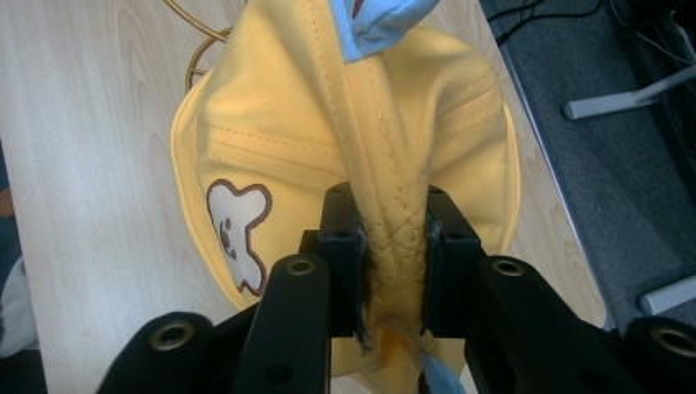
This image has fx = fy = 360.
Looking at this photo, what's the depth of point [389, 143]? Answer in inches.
3.3 inches
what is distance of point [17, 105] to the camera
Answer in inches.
13.4 inches
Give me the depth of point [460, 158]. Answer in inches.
6.0 inches
